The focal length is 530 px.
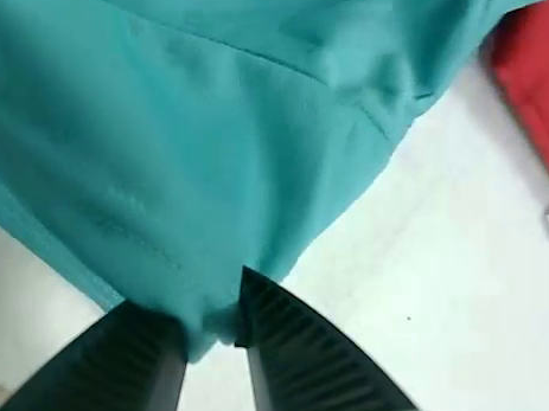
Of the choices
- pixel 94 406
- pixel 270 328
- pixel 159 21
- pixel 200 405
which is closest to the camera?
pixel 94 406

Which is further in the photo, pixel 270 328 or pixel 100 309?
pixel 100 309

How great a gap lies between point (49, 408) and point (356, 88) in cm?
13.6

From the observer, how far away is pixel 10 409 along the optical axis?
0.081 meters

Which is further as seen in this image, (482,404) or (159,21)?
(482,404)

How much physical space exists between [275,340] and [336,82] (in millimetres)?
101

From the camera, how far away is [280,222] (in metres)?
0.180

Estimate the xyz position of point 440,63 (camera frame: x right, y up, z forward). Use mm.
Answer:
(55, 47, 179)

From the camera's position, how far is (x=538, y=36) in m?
0.183

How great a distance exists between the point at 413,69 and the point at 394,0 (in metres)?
0.023

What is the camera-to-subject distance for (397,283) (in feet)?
0.691

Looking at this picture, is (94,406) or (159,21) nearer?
(94,406)

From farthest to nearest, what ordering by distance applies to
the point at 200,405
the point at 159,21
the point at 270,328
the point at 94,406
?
the point at 200,405
the point at 159,21
the point at 270,328
the point at 94,406

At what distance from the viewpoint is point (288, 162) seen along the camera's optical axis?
17.6 centimetres

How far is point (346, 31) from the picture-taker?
176 millimetres

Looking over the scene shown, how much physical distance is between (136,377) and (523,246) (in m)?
0.182

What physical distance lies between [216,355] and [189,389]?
0.051 feet

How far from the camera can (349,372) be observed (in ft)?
0.308

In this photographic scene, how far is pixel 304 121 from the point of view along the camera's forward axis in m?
0.174

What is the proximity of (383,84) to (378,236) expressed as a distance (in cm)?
5.7

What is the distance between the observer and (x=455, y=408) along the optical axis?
0.229 meters

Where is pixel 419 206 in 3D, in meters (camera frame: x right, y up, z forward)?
(0.055, 0.000, 0.207)

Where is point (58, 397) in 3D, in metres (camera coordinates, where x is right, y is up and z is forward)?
(-0.034, -0.031, 0.085)
